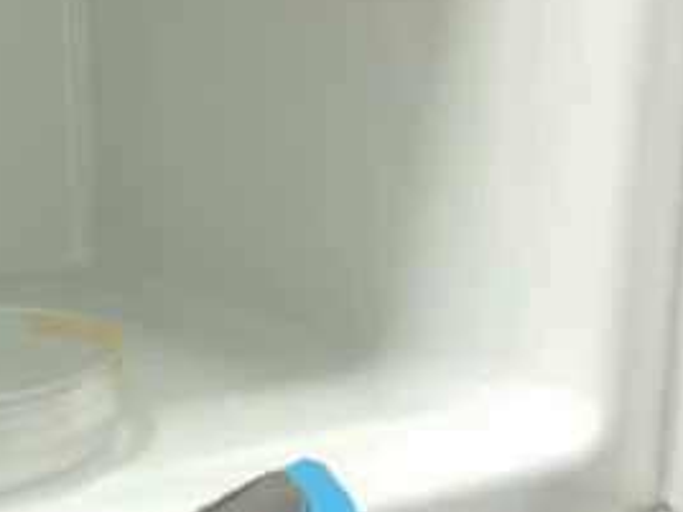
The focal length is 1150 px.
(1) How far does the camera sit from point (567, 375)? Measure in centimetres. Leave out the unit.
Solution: 26
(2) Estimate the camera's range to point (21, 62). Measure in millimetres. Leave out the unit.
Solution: 406
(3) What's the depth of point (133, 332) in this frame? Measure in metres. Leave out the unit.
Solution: 0.35
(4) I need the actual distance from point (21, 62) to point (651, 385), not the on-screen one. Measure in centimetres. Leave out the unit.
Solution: 25
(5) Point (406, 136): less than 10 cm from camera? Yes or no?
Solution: no
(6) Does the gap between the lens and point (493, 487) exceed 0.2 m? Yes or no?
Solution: yes
